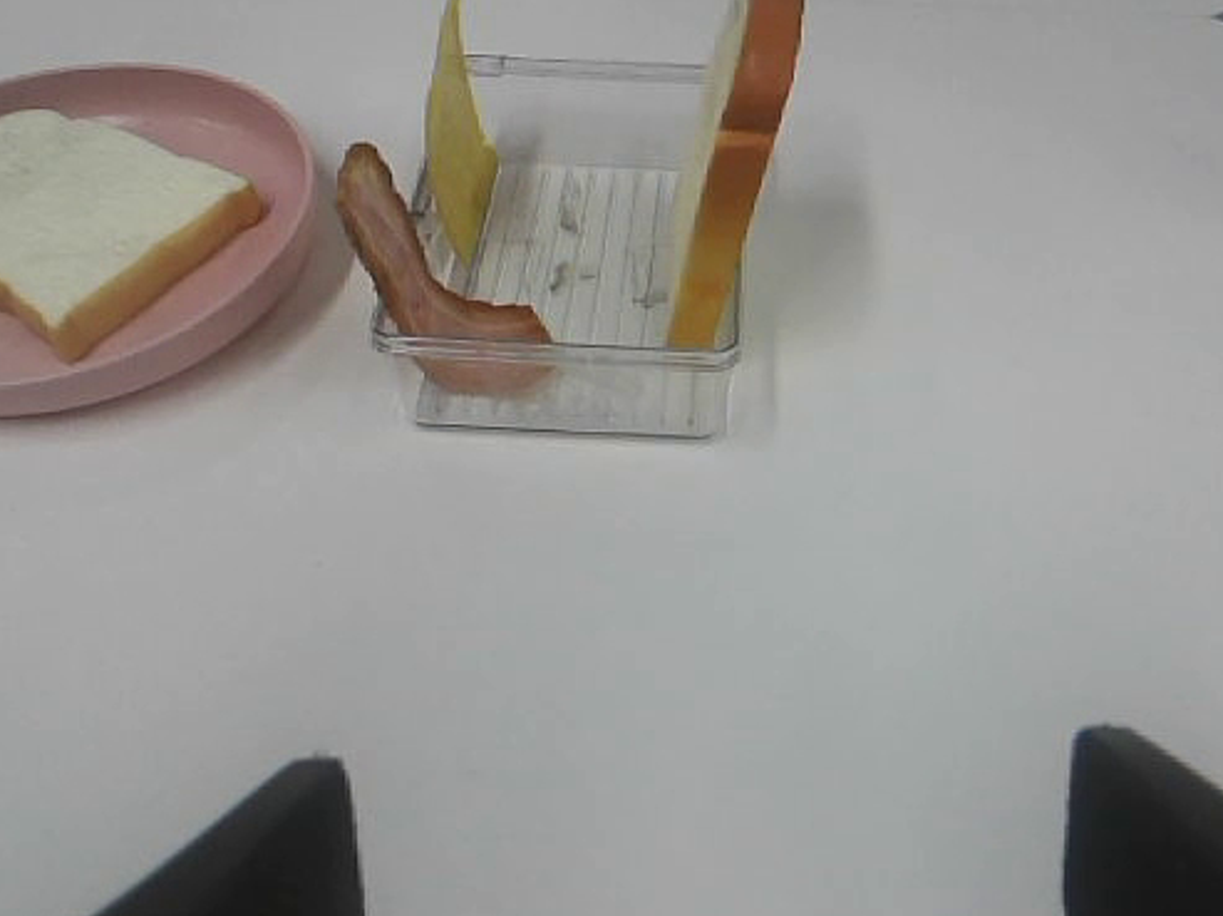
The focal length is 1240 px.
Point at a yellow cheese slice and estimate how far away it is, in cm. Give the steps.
Location: (460, 155)
Endpoints: (443, 15), (474, 253)
Size in the image = √((474 - 443)² + (253 - 15)²) = 240 px
Actual size ≈ 9.6 cm
Depth = focal length × actual size / size in the image = 1240 × 9.6 / 240 = 49.6 cm
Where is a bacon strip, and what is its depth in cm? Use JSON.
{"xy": [378, 222], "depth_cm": 43.9}
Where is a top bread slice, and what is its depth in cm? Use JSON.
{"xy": [63, 222], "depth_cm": 50.6}
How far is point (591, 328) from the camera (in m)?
0.516
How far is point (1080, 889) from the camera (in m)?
0.118
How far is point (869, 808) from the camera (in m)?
0.378
